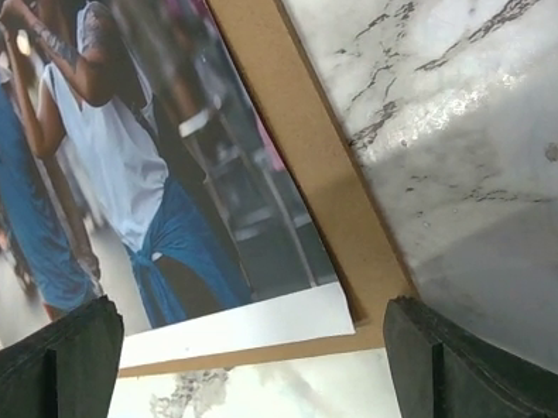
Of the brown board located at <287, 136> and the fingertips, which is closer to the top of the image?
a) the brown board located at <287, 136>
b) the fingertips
a
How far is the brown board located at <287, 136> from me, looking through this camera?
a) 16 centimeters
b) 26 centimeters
a
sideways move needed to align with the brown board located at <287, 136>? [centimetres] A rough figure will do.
Right: 1 centimeter
